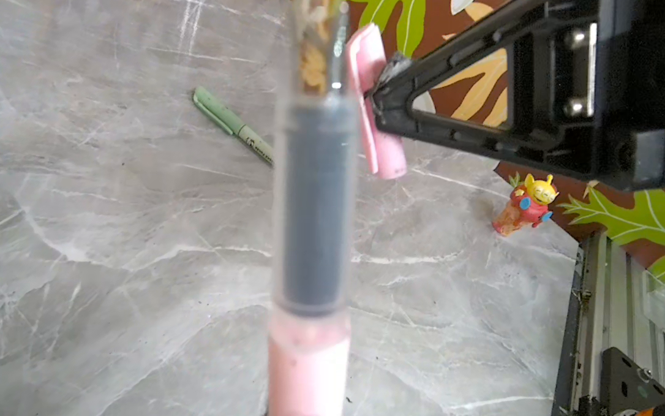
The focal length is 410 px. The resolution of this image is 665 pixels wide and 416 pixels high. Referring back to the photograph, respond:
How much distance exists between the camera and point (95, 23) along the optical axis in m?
0.38

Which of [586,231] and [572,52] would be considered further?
[586,231]

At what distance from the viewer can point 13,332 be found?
204 mm

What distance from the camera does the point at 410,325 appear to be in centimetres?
33.9

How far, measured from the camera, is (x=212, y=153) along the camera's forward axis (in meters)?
0.35

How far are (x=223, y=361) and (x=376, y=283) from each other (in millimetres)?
148

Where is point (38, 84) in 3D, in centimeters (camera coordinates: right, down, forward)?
(-23.3, -9.1, 30.8)

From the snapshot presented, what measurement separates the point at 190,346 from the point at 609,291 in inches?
19.26

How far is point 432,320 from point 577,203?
0.36 meters

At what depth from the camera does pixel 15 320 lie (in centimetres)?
20.8

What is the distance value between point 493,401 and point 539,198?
204 mm

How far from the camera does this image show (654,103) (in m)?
0.14

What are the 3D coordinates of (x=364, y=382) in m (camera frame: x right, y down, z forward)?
(0.021, 0.114, 0.288)

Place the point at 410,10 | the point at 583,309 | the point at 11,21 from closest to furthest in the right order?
1. the point at 11,21
2. the point at 583,309
3. the point at 410,10

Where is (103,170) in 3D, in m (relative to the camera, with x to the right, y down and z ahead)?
(-0.169, -0.026, 0.290)

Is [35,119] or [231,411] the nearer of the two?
[231,411]

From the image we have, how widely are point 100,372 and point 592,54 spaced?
25.8 cm

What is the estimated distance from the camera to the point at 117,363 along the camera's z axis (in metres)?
0.22

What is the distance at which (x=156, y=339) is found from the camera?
23.8 cm

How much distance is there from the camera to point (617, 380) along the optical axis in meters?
0.40

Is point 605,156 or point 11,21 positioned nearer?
point 605,156

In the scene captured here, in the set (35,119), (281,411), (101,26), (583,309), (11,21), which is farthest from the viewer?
(583,309)

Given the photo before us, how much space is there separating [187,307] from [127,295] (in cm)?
3.7
